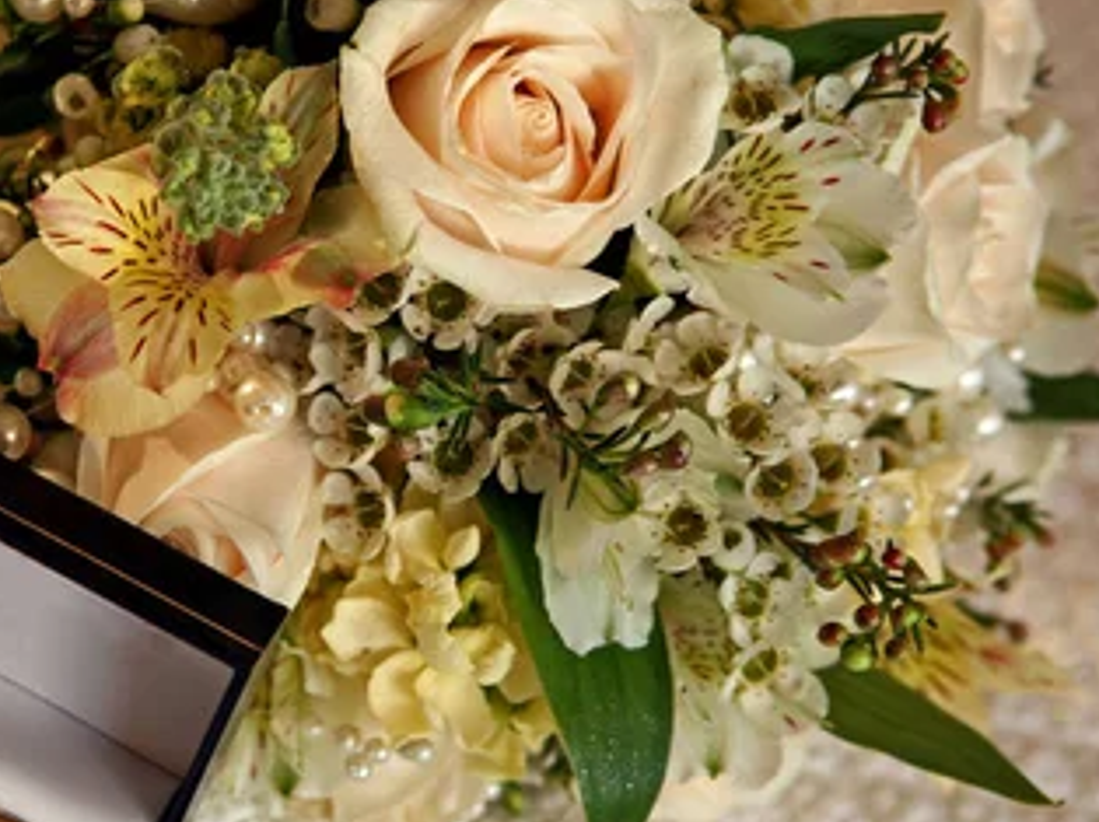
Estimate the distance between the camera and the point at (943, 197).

Approximately 50.7 centimetres

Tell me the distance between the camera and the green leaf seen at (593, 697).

Approximately 49.0 centimetres

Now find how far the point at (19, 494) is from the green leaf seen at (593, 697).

Approximately 9.9 centimetres

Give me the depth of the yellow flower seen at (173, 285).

Approximately 47.0 centimetres

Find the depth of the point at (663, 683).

Approximately 49.5 centimetres

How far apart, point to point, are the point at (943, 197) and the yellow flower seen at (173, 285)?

Approximately 13.5 centimetres

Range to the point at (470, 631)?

Approximately 49.9 centimetres

